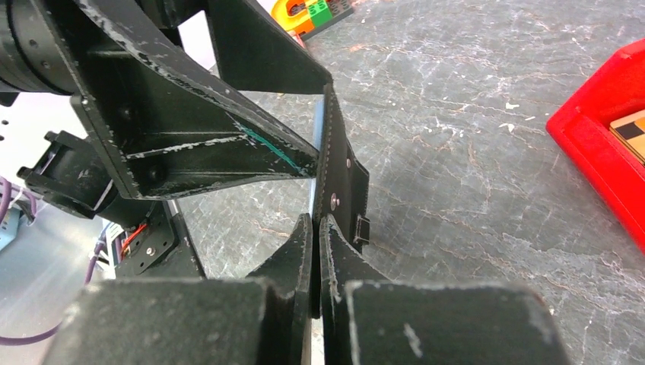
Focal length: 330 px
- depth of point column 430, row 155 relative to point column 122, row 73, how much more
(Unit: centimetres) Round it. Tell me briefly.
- About 20cm.
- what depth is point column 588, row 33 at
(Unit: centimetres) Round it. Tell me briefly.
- Somewhere near 31cm.
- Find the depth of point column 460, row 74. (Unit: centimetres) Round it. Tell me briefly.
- About 35cm.
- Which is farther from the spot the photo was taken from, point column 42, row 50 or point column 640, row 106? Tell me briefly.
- It would be point column 640, row 106.
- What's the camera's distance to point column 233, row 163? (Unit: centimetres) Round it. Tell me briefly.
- That's 15cm.
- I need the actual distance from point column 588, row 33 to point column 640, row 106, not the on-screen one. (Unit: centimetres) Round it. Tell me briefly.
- The distance is about 12cm.
